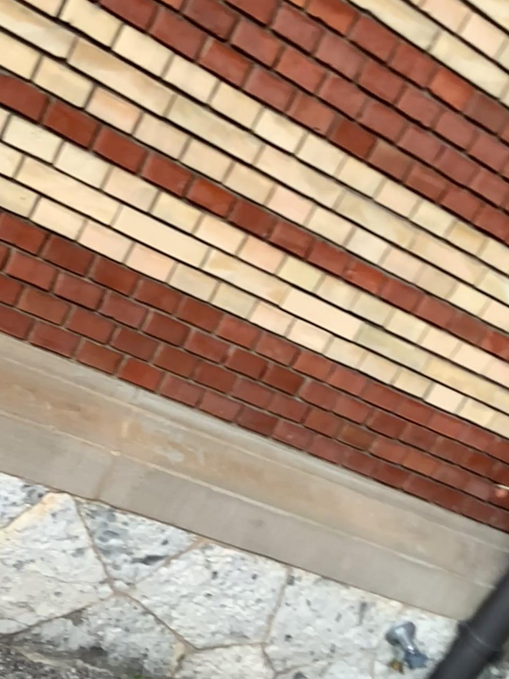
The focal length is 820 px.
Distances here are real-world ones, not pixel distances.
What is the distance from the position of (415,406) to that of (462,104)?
86 cm

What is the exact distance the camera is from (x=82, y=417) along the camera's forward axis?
2103 millimetres

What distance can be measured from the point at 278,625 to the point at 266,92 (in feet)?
5.15

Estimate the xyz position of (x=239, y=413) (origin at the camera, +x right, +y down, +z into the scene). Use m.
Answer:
(-0.04, 0.21, 2.30)

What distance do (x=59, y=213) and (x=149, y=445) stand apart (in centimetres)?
66

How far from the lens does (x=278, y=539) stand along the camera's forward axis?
7.86ft

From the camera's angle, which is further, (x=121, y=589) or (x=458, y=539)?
(x=458, y=539)

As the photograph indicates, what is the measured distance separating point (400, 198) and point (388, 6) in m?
0.47

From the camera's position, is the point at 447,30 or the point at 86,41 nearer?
the point at 86,41

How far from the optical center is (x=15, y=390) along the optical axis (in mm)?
2021

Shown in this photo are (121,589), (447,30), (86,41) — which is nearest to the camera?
(86,41)

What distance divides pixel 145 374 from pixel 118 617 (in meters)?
0.73

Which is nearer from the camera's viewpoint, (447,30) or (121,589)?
(447,30)

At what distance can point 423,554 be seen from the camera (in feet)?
8.52

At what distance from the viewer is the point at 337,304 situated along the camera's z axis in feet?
7.39

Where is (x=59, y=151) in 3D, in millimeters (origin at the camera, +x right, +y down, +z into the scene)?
(-448, -431, 1873)

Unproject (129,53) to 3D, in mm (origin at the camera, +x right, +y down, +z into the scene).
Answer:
(-278, -636, 1830)

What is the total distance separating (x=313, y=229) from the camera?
2142 millimetres

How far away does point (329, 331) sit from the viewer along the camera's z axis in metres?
2.28

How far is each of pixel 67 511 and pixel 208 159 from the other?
979mm

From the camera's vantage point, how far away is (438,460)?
2.58m

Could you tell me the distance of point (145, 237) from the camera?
2016 millimetres

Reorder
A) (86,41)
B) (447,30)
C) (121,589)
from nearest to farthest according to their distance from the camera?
(86,41) < (447,30) < (121,589)
